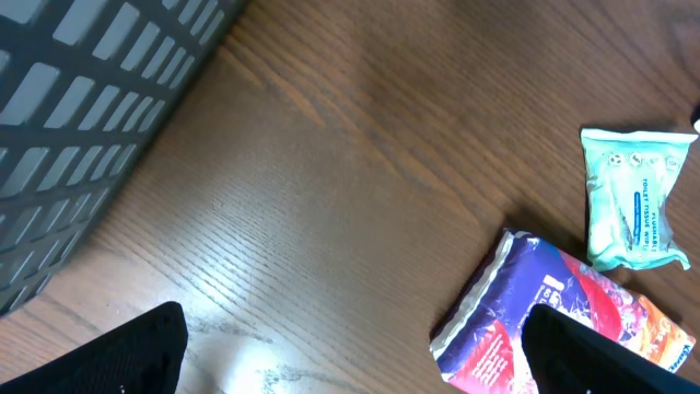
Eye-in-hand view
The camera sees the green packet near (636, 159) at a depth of 302mm.
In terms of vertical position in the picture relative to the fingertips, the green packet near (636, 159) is further up.
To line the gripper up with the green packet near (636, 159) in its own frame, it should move 245mm to the right and 31mm down.
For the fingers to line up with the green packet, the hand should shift 245mm to the right.
